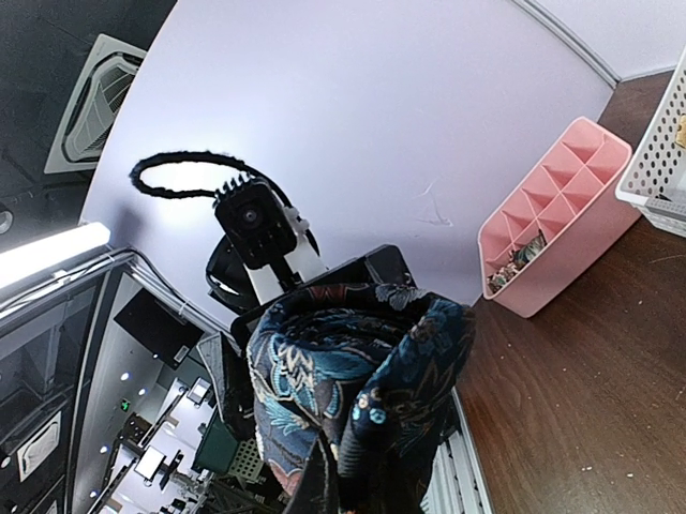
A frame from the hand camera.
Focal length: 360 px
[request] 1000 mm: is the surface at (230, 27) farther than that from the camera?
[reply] no
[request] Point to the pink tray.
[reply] (558, 213)
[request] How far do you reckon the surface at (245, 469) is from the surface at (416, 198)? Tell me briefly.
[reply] 786 mm
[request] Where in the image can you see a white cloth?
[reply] I'd need a view that shows the white cloth, and this one doesn't.
